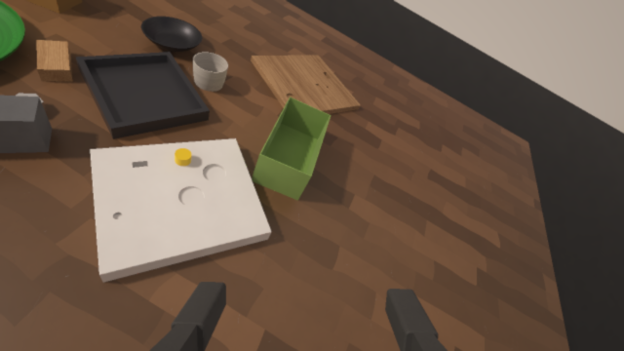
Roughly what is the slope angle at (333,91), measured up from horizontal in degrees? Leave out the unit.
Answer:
0
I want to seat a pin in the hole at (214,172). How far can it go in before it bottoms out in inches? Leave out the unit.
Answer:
0.2
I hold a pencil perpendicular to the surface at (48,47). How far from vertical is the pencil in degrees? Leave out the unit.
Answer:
0
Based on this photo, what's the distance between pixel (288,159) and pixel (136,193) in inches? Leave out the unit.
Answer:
9.6
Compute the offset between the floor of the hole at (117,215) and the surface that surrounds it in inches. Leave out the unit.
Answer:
0.2
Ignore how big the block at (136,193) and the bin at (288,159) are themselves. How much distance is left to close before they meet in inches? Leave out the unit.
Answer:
0.3
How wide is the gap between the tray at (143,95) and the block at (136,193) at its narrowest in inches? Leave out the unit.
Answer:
1.4
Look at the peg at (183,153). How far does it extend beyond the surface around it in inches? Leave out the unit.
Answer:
0.6
